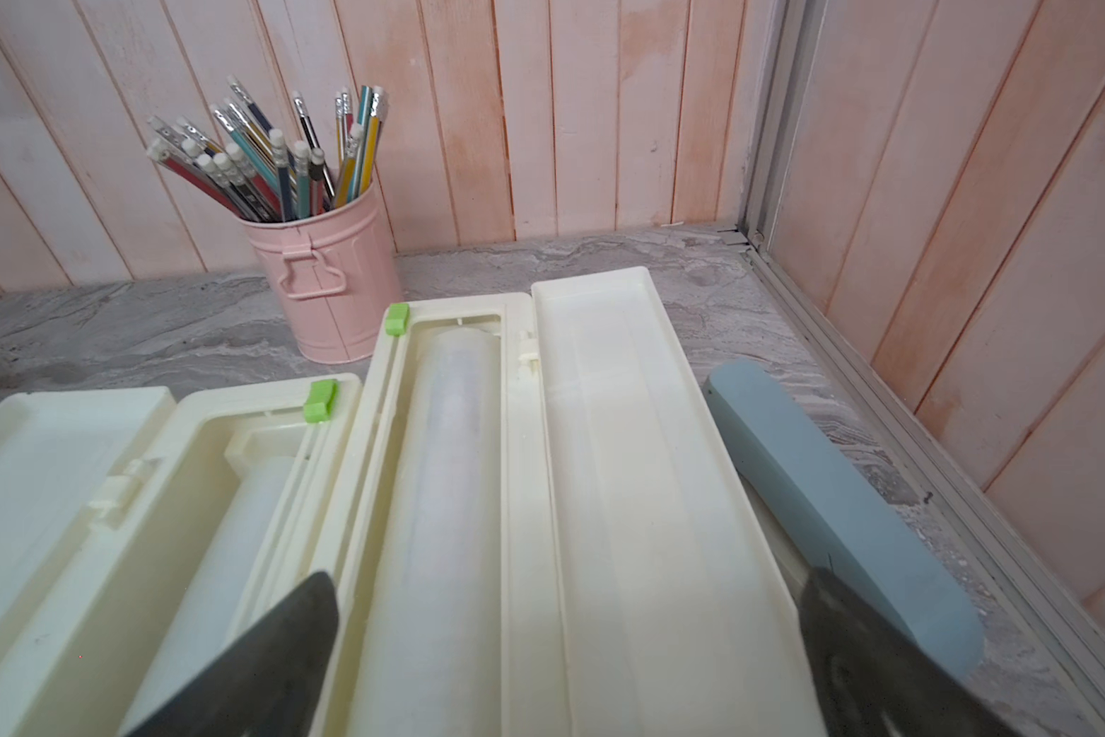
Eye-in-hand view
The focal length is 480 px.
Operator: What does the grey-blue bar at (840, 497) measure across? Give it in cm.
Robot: 4.5
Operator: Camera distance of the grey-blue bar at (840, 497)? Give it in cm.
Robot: 21.7
